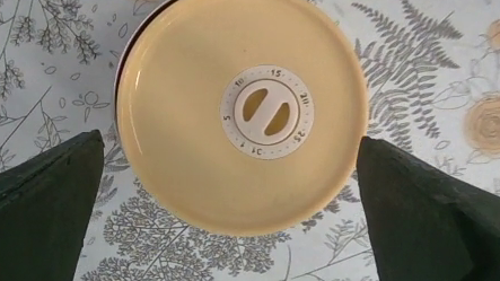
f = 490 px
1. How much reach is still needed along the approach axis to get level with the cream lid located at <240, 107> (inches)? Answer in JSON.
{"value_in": 2.2}
